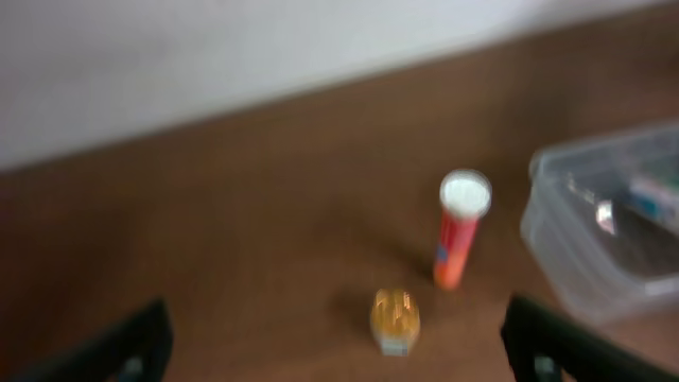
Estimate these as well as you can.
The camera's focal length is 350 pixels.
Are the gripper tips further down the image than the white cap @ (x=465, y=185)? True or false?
True.

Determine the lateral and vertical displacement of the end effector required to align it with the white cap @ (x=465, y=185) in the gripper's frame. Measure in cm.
Right by 9 centimetres and down by 4 centimetres.

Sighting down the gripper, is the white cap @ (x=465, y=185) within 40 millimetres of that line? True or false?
False.

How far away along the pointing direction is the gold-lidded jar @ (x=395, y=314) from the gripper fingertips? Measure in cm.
Approx. 14 centimetres.

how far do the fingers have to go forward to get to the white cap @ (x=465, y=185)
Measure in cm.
Approx. 17 centimetres.

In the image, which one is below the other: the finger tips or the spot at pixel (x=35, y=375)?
The spot at pixel (x=35, y=375).

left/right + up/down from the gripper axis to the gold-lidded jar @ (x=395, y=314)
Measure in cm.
Right by 5 centimetres and down by 15 centimetres.

